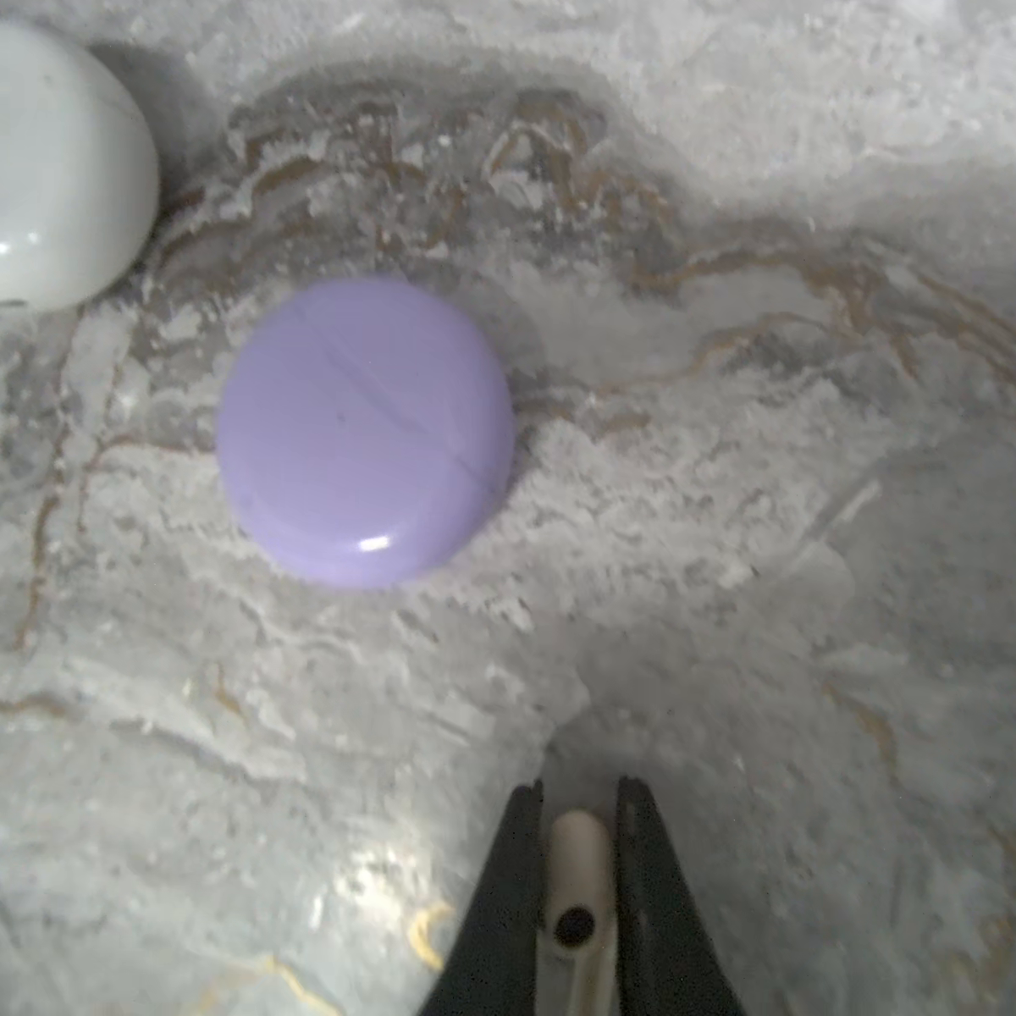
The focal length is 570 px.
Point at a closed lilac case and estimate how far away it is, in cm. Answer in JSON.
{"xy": [366, 430], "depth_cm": 9.0}
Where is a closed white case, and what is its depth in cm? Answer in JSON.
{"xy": [3, 163], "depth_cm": 9.7}
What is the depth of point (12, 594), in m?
0.110
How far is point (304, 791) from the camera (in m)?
0.103
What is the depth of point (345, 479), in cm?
8.9
